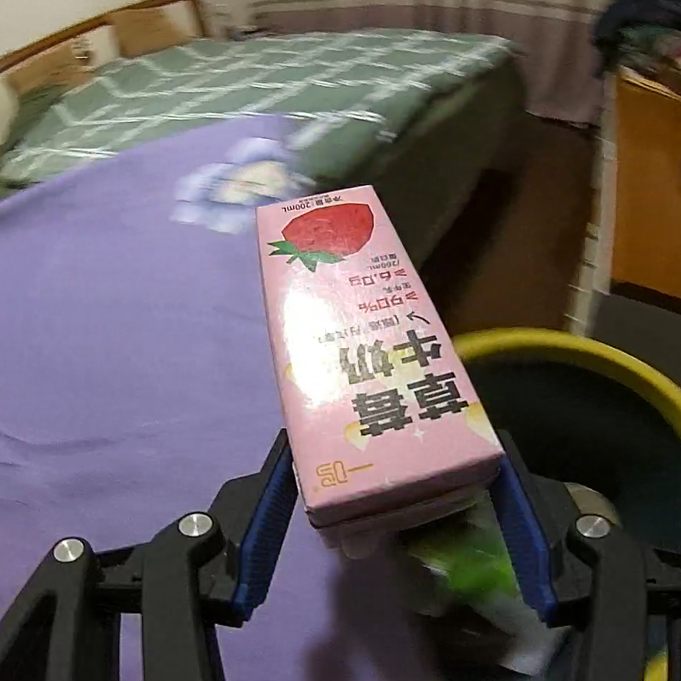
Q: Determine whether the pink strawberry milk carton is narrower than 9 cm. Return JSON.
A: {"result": true}
